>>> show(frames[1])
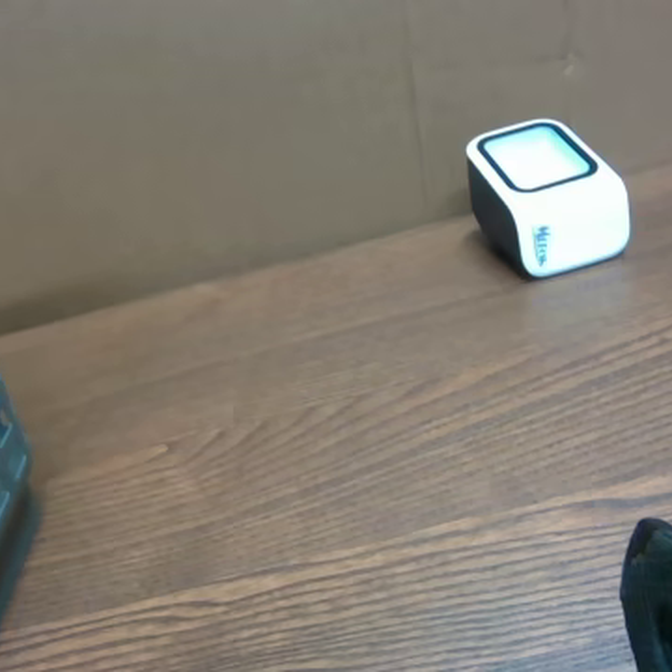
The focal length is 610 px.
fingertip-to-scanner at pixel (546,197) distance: 43 centimetres
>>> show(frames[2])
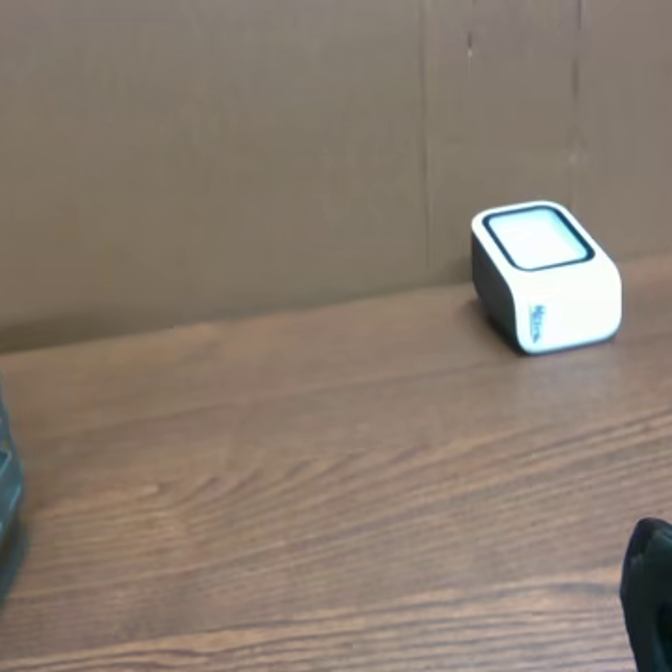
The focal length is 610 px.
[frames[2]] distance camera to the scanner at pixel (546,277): 48 centimetres
